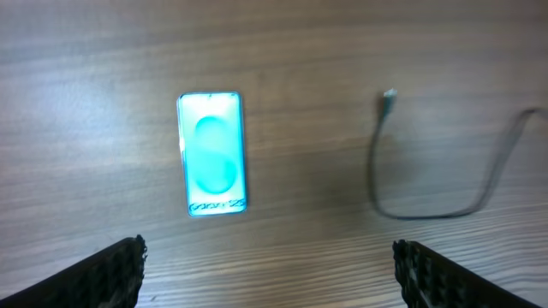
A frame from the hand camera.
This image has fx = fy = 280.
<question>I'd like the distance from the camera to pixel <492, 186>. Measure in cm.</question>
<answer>Around 40.7 centimeters.</answer>
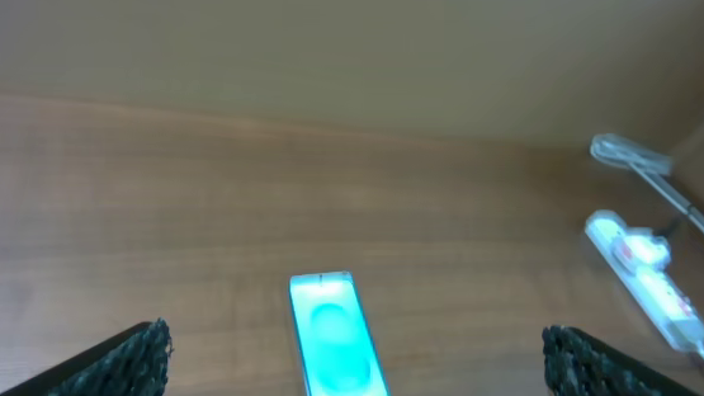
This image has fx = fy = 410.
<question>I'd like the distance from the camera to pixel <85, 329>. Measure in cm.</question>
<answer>Around 33.5 centimeters.</answer>
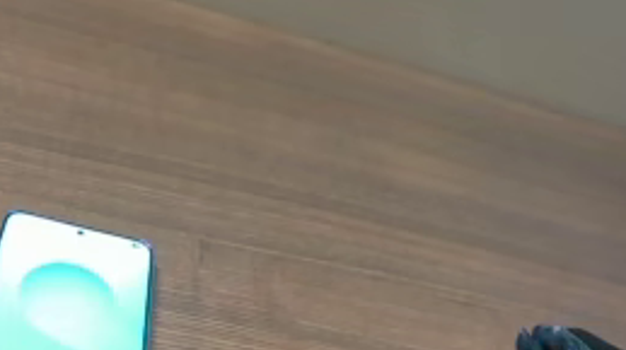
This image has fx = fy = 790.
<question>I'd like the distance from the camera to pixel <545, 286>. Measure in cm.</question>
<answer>Around 49.0 centimeters.</answer>
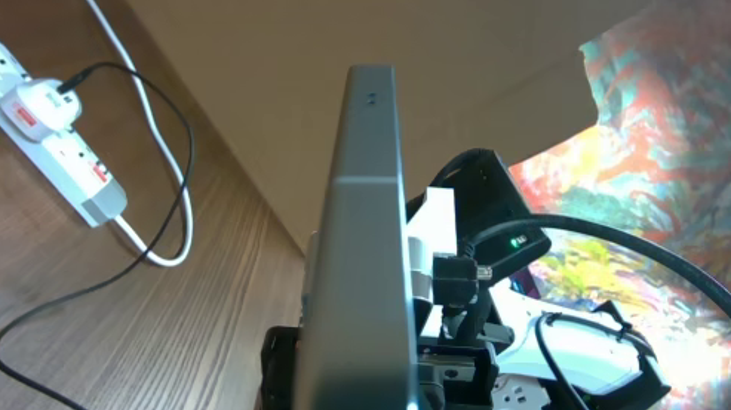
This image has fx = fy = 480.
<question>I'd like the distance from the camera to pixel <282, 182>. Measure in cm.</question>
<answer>Around 97.2 centimeters.</answer>
